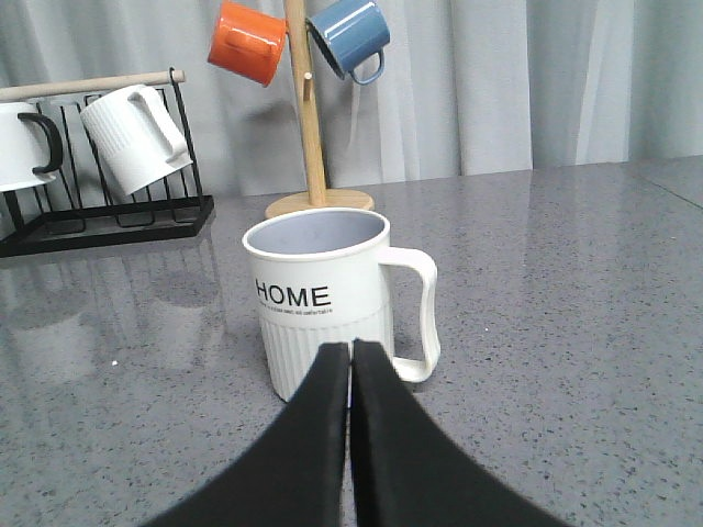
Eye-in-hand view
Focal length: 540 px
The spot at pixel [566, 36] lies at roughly 27.2 in from the camera.
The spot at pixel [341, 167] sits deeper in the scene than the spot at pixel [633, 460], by 20.2 in.
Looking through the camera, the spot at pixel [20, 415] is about 13.1 in away.
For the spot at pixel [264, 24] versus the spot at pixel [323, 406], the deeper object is the spot at pixel [264, 24].
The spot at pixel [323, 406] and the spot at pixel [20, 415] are 12.8 in apart.
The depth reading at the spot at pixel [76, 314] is 18.0 in.
